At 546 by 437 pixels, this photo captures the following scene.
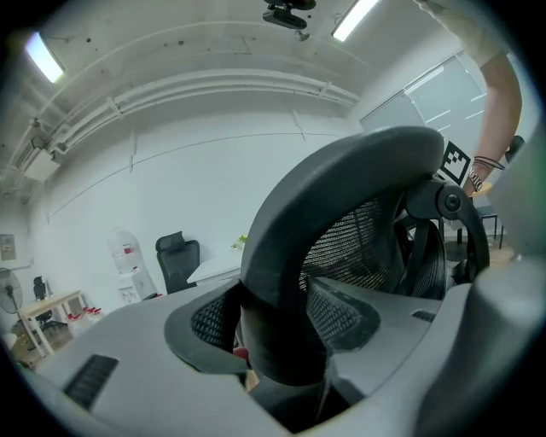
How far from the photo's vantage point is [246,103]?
6.128 ft

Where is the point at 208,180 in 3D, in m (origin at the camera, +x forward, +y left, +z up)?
(1.545, 0.846, 0.459)

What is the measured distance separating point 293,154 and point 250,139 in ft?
2.381

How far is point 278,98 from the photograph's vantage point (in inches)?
82.17

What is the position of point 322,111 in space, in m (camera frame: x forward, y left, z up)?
(2.381, -1.100, 2.387)

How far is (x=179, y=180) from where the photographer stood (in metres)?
1.432

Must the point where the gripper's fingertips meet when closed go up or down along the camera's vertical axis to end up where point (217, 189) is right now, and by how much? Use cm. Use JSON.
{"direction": "up", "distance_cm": 39.8}

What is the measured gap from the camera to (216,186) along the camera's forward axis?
1566mm

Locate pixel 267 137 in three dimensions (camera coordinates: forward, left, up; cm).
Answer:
(187.3, 10.1, 124.1)

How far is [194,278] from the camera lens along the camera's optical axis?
2.785 ft

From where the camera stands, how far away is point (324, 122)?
7.653 ft

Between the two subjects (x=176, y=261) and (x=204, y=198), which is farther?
(x=204, y=198)

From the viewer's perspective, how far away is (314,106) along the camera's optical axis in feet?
7.686

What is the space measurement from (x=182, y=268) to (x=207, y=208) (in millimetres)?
766

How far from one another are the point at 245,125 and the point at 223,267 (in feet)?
6.658

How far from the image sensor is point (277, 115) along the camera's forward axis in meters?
2.004

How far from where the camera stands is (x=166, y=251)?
1208 millimetres

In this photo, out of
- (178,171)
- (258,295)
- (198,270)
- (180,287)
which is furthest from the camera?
(178,171)

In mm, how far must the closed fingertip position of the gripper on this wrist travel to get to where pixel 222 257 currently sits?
1481

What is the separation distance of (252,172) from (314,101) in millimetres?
2529

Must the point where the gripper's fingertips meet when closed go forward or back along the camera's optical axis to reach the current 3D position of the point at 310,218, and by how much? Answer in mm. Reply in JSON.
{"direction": "back", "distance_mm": 30}

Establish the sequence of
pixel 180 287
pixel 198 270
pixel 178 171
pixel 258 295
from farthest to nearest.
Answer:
pixel 178 171 > pixel 180 287 > pixel 198 270 > pixel 258 295

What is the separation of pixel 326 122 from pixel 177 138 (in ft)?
9.364

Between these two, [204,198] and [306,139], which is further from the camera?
[306,139]

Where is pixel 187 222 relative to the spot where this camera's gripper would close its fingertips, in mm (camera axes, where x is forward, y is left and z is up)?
(1304, 1068, -27)

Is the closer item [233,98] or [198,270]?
[198,270]

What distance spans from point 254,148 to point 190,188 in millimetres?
1055
